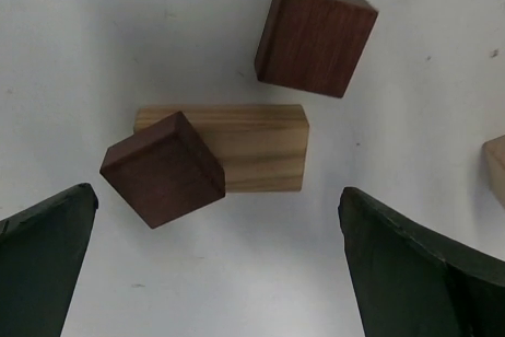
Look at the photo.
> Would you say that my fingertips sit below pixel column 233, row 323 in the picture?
no
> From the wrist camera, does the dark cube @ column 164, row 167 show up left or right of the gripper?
left
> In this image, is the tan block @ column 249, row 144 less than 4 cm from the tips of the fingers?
yes
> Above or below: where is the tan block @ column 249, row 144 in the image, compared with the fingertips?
above
